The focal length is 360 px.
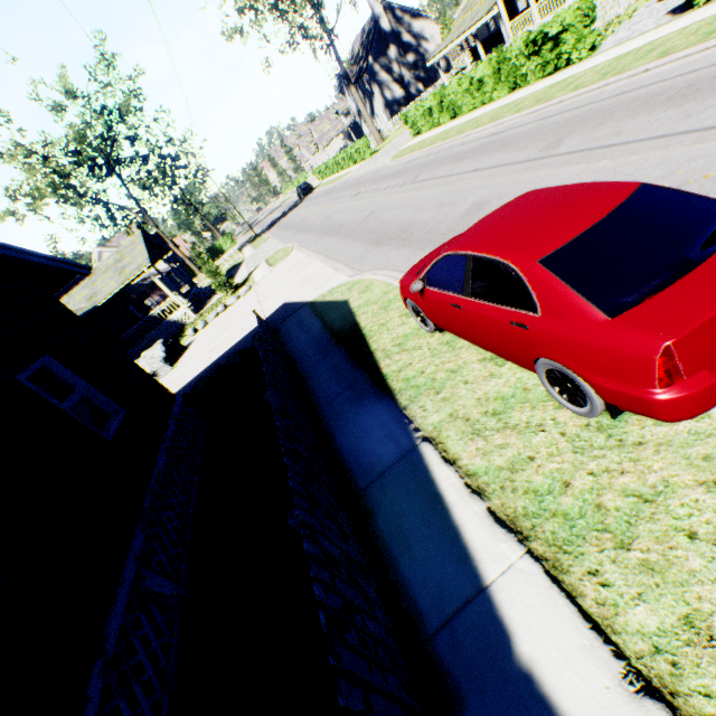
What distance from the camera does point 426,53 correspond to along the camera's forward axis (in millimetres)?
44719

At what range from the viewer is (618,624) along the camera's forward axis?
236 cm

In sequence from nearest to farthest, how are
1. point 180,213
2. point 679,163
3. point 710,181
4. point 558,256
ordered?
1. point 558,256
2. point 710,181
3. point 679,163
4. point 180,213

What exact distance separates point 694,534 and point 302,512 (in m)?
2.89

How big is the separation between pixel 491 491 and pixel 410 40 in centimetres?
5692

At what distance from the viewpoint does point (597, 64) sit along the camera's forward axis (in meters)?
12.2

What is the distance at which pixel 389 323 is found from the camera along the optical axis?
7.35 m

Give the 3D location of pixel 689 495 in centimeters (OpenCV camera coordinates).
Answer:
(244, 101, 263)

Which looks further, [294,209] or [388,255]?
[294,209]

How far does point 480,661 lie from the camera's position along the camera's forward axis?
2643 mm

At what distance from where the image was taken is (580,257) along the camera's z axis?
9.90ft

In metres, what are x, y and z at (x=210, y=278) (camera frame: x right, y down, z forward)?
(-9.28, -5.05, 22.59)

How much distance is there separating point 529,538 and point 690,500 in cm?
117

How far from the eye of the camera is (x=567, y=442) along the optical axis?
11.3ft

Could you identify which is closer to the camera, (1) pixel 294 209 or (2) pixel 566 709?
(2) pixel 566 709

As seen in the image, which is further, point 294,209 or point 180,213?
point 180,213

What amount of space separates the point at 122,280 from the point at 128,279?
63 cm

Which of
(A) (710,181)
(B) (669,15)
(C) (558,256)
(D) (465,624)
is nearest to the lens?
(D) (465,624)

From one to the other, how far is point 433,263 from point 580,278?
6.96 ft

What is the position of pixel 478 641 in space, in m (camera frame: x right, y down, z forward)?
(0.92, 2.17, 2.74)

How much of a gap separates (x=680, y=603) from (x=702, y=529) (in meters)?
0.53

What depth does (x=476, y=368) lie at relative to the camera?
16.1ft

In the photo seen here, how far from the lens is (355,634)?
2.44m
